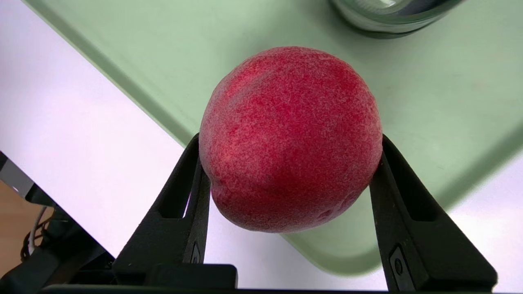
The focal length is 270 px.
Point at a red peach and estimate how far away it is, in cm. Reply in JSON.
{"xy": [290, 139], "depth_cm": 8.2}
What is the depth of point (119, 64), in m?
0.209
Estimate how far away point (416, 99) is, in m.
0.171
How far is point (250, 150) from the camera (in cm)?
8.2
